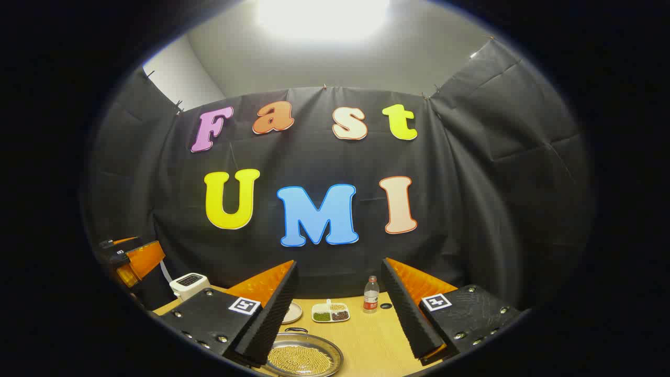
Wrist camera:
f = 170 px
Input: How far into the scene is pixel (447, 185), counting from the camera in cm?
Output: around 75 cm
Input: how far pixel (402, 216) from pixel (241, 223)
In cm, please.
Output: around 75 cm
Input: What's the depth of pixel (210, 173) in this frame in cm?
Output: around 67 cm
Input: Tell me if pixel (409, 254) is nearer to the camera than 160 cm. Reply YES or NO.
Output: YES
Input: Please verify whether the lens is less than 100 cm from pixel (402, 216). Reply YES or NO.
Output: YES
